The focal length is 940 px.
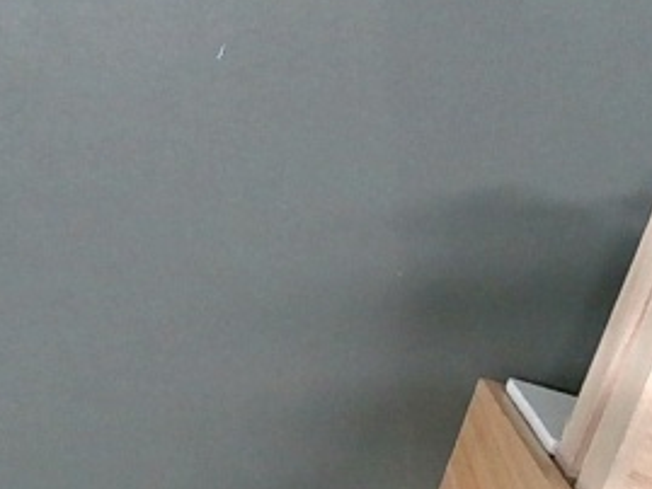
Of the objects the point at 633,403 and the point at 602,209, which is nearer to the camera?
the point at 633,403

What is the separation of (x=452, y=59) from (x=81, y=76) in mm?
216

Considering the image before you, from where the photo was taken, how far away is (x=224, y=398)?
0.583 meters

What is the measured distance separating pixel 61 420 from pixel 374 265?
0.218m

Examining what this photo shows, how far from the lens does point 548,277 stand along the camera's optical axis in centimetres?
57.7

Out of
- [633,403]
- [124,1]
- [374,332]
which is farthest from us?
[374,332]

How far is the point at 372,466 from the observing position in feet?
1.953

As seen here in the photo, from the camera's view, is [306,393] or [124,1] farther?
[306,393]

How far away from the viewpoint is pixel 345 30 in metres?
0.545

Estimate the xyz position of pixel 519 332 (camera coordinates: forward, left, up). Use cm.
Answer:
(58.3, -11.9, -5.5)

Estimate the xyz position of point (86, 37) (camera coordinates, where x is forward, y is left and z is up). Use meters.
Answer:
(0.540, 0.139, 0.120)

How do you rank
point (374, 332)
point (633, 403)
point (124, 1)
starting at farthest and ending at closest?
point (374, 332), point (124, 1), point (633, 403)

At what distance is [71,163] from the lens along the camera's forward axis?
21.76 inches

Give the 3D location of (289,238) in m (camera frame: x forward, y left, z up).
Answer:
(0.566, 0.022, 0.004)

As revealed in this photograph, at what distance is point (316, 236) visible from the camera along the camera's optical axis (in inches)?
22.31

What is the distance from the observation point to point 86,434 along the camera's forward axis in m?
0.585

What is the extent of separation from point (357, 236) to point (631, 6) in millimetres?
208

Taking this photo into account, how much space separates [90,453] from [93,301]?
3.91 inches

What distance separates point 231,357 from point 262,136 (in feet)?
0.449

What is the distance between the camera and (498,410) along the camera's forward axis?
0.538 meters

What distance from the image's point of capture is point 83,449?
58.6 centimetres

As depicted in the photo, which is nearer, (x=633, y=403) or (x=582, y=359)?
(x=633, y=403)

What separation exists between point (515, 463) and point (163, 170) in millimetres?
259
